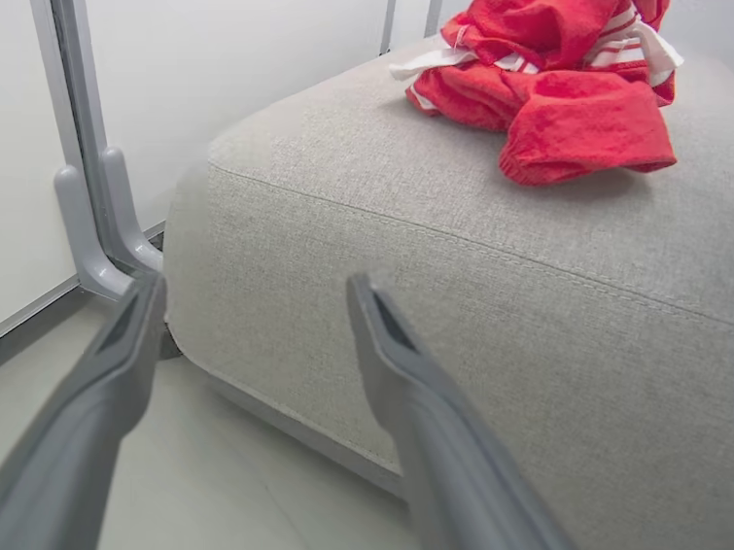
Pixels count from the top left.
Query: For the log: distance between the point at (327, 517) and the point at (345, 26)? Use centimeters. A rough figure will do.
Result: approx. 111 cm
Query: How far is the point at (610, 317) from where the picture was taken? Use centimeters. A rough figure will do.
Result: approx. 31 cm
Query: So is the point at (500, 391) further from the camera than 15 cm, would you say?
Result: yes
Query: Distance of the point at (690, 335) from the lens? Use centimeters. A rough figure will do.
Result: approx. 30 cm
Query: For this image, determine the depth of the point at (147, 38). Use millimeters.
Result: approx. 617 mm
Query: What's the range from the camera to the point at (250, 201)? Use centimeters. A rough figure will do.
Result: approx. 38 cm
